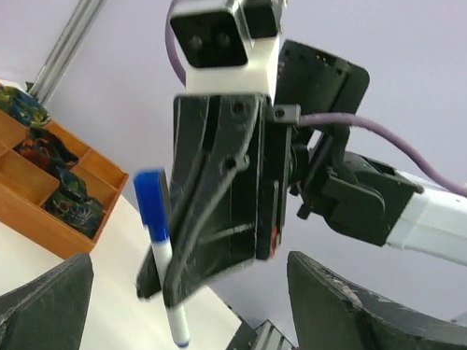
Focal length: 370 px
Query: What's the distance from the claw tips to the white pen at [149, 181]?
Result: 36 millimeters
